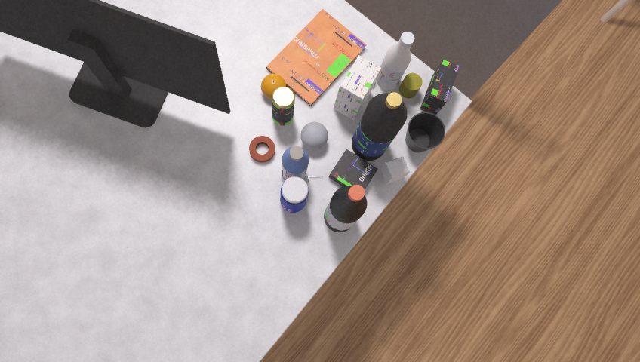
<question>Please identify which of pixel x=499, y=266 and the monitor @ x=120, y=55 is nearest the camera.</question>
<answer>the monitor @ x=120, y=55</answer>
<question>Check: the jar @ x=293, y=194 nearer than 3 m to camera? True or false?</question>
<answer>true</answer>
<question>From this vantage point, how far off is the cup @ x=424, y=132?</question>
<answer>1.44 m</answer>
